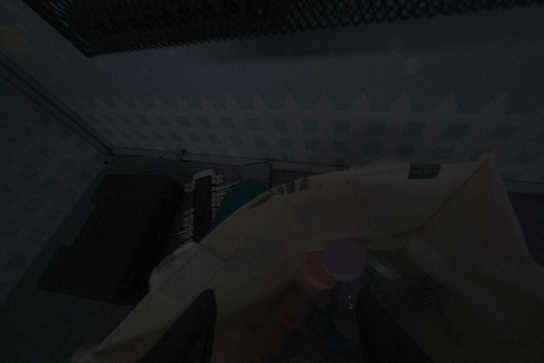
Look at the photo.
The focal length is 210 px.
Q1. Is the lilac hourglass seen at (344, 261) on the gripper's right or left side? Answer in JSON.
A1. {"result": "right"}

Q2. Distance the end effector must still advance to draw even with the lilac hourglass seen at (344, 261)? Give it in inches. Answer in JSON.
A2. {"result_in": 3.9}

